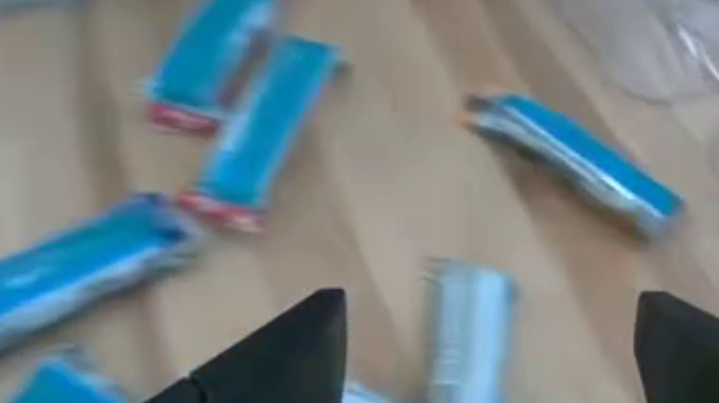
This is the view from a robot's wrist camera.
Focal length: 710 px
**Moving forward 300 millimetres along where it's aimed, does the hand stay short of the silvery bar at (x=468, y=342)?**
No

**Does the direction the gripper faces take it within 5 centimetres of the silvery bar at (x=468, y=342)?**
No

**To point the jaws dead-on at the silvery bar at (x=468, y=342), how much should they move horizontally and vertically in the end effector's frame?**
5 millimetres right, 98 millimetres down

